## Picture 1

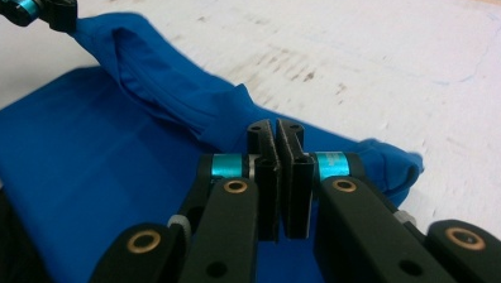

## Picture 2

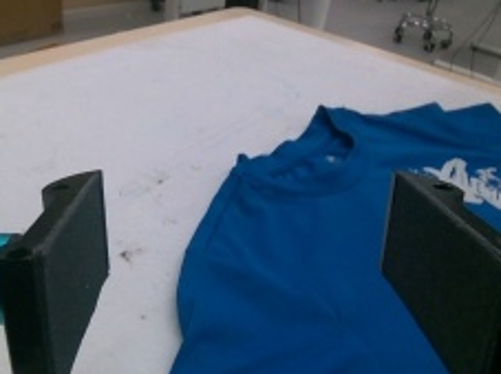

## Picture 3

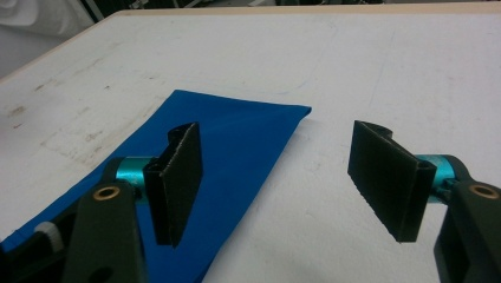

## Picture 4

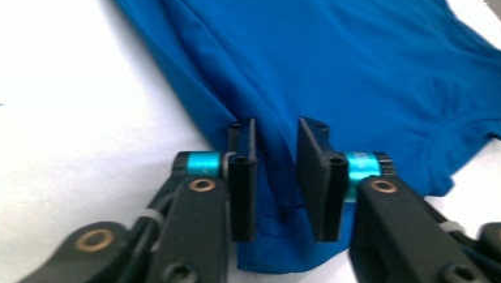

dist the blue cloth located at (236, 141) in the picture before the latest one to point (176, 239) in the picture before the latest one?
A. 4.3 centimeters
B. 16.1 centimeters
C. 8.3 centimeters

B.

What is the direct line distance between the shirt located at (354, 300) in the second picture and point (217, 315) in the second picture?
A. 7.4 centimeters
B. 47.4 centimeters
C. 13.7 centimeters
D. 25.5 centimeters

A.

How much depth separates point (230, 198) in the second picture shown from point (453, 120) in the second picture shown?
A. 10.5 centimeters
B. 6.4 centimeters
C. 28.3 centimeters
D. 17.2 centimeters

D.

